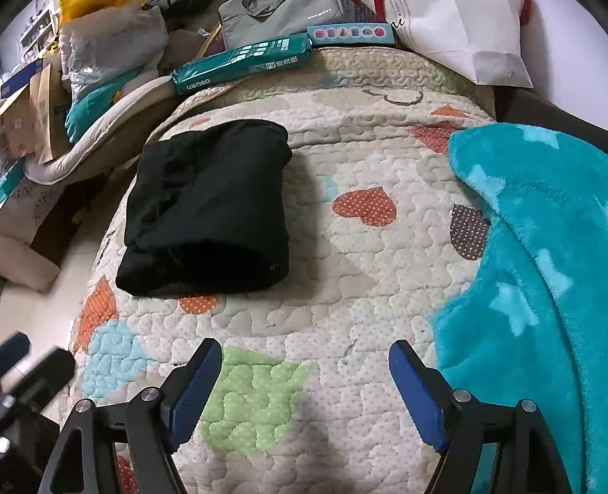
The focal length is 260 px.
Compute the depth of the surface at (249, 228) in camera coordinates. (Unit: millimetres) 173
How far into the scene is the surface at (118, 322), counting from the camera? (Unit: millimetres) 196
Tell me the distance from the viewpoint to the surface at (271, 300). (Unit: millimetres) 201
